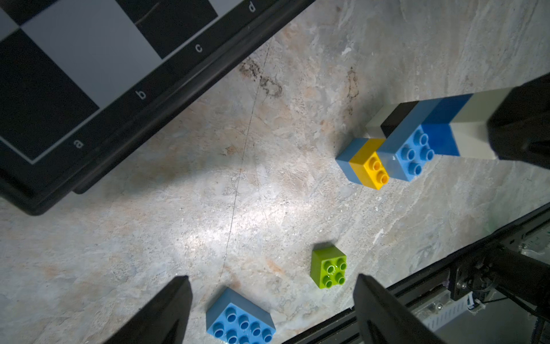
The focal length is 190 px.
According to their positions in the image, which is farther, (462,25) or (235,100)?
(462,25)

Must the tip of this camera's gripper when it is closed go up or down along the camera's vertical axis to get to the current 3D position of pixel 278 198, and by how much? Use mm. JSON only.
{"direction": "up", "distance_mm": 29}

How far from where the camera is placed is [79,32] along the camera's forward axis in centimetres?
9.1

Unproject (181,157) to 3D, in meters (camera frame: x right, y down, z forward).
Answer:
(-0.071, -0.013, 0.153)

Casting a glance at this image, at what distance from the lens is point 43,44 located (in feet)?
0.29

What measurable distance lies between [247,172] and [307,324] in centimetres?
19.2

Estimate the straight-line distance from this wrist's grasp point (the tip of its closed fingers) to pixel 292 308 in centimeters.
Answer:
15.6

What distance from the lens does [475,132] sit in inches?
5.18

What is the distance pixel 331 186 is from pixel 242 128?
0.11 metres

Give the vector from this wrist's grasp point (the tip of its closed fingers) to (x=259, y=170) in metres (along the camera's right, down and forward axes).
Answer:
(-0.011, -0.054, 0.081)

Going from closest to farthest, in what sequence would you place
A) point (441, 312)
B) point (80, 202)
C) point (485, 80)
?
point (80, 202) < point (485, 80) < point (441, 312)

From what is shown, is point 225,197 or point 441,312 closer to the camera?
point 225,197

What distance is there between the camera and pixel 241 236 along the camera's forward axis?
0.598 feet

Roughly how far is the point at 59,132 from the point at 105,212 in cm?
6.8

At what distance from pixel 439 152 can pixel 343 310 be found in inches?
8.31

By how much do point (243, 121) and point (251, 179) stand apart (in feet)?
0.16

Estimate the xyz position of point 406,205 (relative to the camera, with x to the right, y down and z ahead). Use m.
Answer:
(0.178, 0.037, 0.253)

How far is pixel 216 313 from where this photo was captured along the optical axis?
17.2 cm

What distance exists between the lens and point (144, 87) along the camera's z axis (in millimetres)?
104

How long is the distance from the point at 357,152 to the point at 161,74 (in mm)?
166

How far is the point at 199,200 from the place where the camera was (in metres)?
0.16

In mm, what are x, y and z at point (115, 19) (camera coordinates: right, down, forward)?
(-77, -72, 95)

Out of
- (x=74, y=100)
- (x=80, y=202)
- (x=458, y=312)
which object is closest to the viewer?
(x=74, y=100)

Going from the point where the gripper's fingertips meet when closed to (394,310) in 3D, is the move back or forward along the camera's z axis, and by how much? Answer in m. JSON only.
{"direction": "back", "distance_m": 0.026}

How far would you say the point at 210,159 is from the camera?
0.16 meters

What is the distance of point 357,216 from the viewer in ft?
0.75

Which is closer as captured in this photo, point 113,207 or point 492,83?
point 113,207
